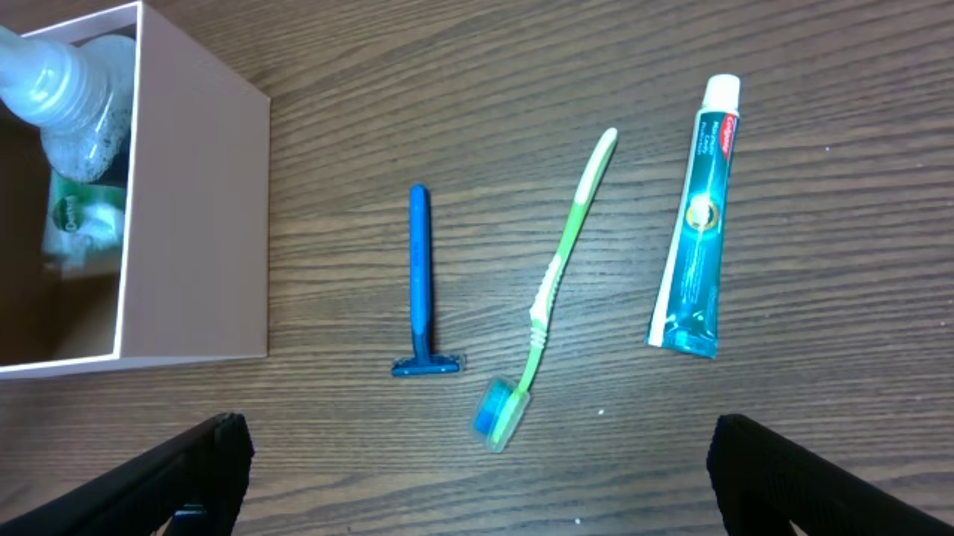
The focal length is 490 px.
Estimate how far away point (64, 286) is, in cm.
36.4
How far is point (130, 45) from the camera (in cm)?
25.4
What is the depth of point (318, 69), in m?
0.34
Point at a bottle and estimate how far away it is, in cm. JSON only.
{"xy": [64, 82], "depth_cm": 22.3}
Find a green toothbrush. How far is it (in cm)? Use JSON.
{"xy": [504, 401], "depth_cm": 25.7}
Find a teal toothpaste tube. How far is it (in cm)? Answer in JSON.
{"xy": [683, 322], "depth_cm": 24.2}
